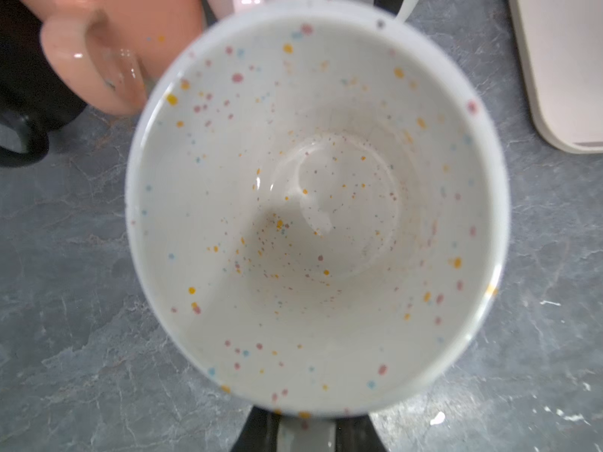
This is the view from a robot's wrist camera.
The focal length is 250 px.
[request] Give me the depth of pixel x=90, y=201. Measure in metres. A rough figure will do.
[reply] 0.19 metres.
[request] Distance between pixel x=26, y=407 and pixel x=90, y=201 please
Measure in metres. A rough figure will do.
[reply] Approximately 0.13 metres.
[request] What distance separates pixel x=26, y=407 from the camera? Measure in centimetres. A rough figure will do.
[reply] Depth: 17 centimetres.
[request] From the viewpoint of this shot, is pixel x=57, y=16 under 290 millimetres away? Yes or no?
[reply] yes
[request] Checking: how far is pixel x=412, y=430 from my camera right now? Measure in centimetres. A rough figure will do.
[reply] 17 centimetres or so.
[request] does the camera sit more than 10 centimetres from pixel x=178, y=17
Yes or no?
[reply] yes
